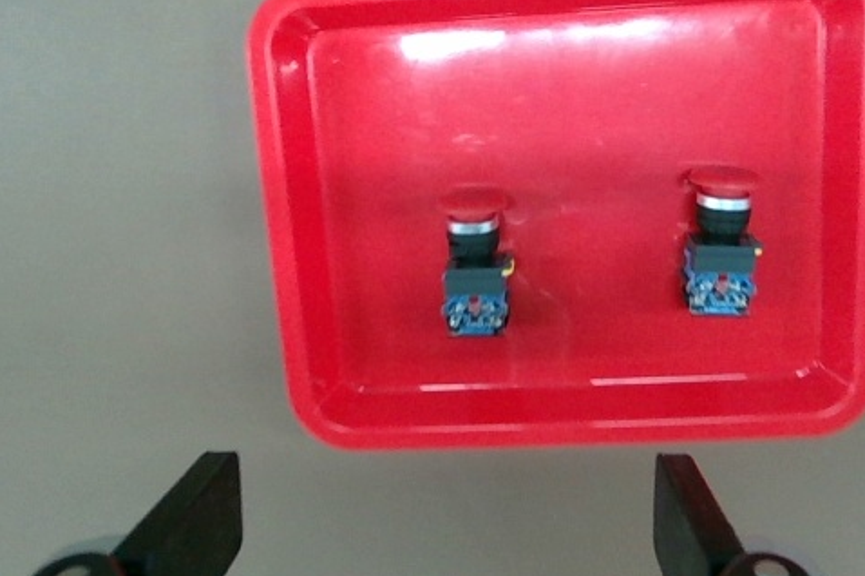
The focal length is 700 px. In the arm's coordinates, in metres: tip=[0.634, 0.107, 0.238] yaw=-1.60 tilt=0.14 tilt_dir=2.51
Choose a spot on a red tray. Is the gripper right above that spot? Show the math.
Red tray: at (567, 86)
Where the gripper would land: (509, 226)
Offset right in the image ≈ 0.034 m
Offset up in the image ≈ 0.079 m
Image right, in the arm's axes = (cos(yaw), sin(yaw)) = (cos(-1.60), sin(-1.60)) = (-0.029, -1.000)
Image up, in the arm's axes = (-sin(yaw), cos(yaw)) = (1.000, -0.029)
Move = offset right · image right + offset up · image up = 0.034 · (-0.029, -1.000) + 0.079 · (1.000, -0.029) = (0.078, -0.036) m
Goal = tip + move = (0.634, 0.107) + (0.078, -0.036) = (0.712, 0.071) m
Distance to move = √(0.078² + (-0.036)²) = 0.086 m
Lined up (within 0.02 m)? 0.086 ≥ 0.02, so no
